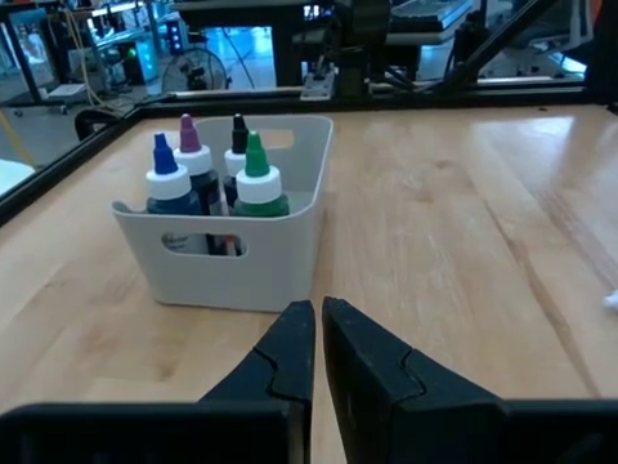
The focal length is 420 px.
what is distance of the point at column 577, row 344 to the camera
26 centimeters.
what is distance of the point at column 191, row 313 to the camera
29 centimeters.
what is distance of the point at column 44, row 71 to the camera
392 centimeters.
what is distance of the point at column 604, row 378 to the camera
24 centimeters.
what is distance of the point at column 267, row 126 to the camera
41 centimeters.
what is distance of the point at column 57, row 369 to the camera
25 centimeters.
